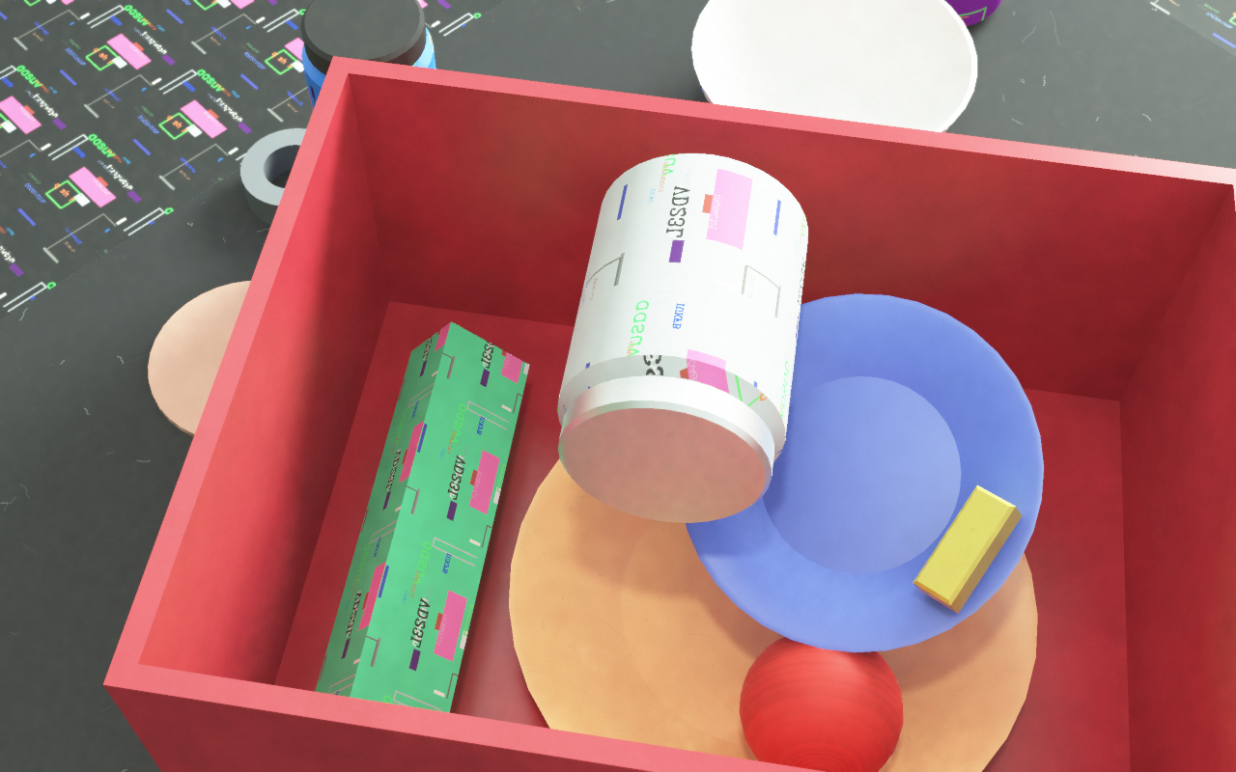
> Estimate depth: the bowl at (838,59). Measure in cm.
91.6 cm
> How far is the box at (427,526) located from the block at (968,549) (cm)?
23.6 cm
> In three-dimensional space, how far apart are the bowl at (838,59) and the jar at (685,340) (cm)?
40.8 cm
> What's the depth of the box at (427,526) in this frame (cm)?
68.5 cm
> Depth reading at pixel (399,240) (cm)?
77.0 cm
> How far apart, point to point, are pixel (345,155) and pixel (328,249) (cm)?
4.3 cm
